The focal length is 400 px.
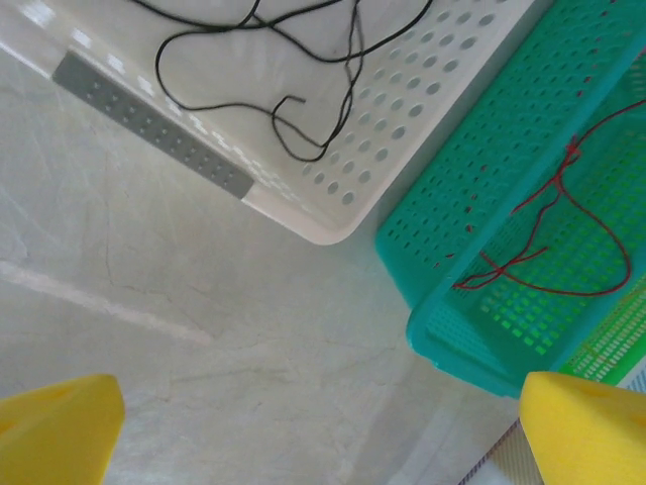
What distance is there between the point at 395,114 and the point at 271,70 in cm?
7.7

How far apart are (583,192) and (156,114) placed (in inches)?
17.73

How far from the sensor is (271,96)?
0.784ft

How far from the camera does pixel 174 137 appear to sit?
14.8 cm

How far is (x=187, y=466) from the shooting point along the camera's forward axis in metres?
0.37

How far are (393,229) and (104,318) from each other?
21.8 centimetres

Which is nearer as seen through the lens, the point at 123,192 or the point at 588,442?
the point at 588,442

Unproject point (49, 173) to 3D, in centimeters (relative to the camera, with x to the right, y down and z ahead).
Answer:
(-14.1, -3.7, 20.7)

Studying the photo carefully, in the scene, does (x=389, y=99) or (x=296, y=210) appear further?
(x=389, y=99)

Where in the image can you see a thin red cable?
(550,237)

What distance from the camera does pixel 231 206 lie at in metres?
0.27

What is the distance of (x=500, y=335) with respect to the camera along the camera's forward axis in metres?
0.43

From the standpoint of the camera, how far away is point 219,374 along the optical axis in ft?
1.09

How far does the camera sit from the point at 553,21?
297 millimetres

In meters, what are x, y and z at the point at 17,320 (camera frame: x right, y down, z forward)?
(-0.179, 0.046, 0.234)

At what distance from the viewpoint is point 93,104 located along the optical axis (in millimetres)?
132

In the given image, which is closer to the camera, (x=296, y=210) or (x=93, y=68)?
(x=93, y=68)

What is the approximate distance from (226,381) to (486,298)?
0.973ft
